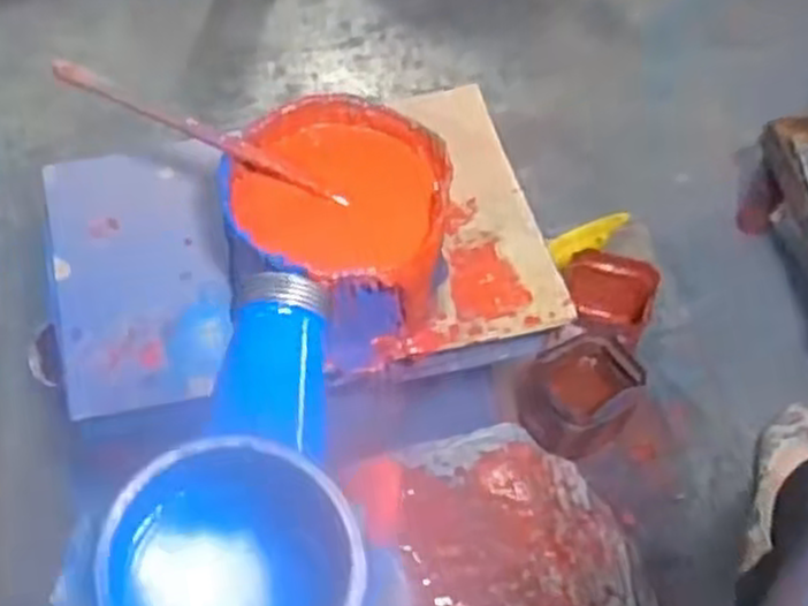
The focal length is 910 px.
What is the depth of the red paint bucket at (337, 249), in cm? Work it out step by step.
Opposite edges: (339, 95), (339, 371)
Real size ≈ 20.7 cm
Size in the image = 371 - 95 = 276 px
Depth = focal length · real size / size in the image = 910 · 20.7 / 276 = 68.2 cm
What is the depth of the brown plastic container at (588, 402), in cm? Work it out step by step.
Opposite edges: (530, 435), (630, 350)
Real size ≈ 12.7 cm
Size in the image = √((630 - 530)² + (435 - 350)²) = 131 px
Depth = focal length · real size / size in the image = 910 · 12.7 / 131 = 88.2 cm
